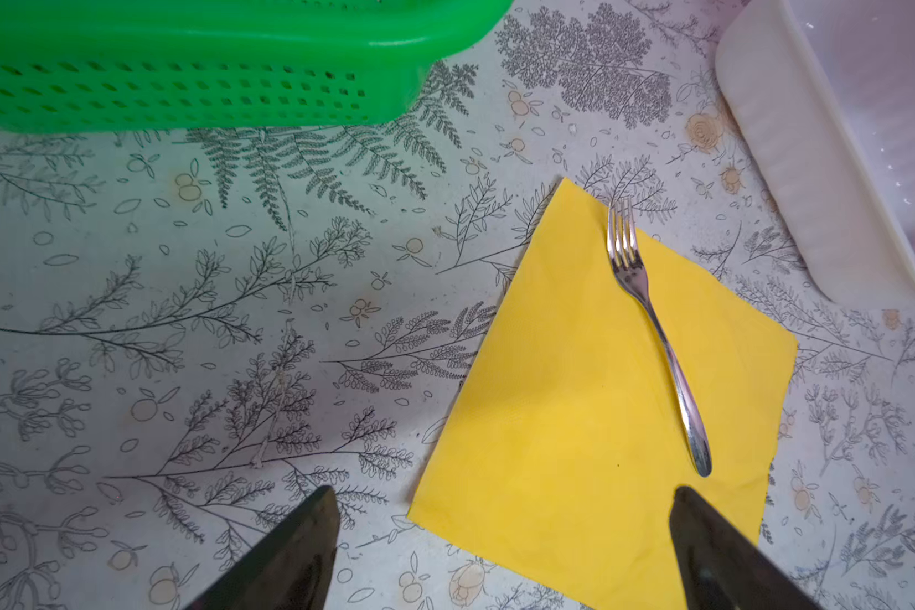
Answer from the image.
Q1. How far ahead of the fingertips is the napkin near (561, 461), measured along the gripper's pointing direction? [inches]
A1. Around 3.2 inches forward.

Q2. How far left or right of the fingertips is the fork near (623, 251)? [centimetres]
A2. 7.7 centimetres to the right, approximately.

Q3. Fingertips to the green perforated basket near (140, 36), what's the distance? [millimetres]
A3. Something like 146 millimetres.

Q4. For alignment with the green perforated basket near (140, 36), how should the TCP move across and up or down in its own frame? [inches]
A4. Go 3.6 inches to the left and 4.0 inches up.

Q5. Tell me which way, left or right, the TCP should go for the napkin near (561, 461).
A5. Right!

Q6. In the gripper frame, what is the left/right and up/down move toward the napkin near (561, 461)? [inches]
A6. Aligning the claw with the napkin near (561, 461) in the gripper's frame takes 1.2 inches to the right and 3.2 inches down.

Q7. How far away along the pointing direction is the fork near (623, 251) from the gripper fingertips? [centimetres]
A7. 16.0 centimetres along the approach axis.

